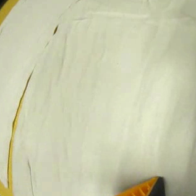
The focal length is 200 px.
[request] What's the distance to the spot at (x=117, y=183) from the camera position? Measure in cm.
[reply] 15
[request] does the spot at (x=67, y=162) sit further than 30 cm away from the lens
(Y/N)
[reply] N
[request] depth of the spot at (x=194, y=108)
Measure in cm.
[reply] 12
[request] depth from camera for the spot at (x=57, y=62)
Measure in cm.
[reply] 21
[request] dist the spot at (x=117, y=183) to the spot at (x=67, y=162)? Measure in cm.
[reply] 6
[request] the depth at the spot at (x=147, y=157)? Measure in cm.
[reply] 14
[request] From this vantage point, how far off is the spot at (x=129, y=185)? Measure in cm.
[reply] 15
[request] Could you estimate how far the spot at (x=116, y=36) is from the camera? Measure in cm.
[reply] 17
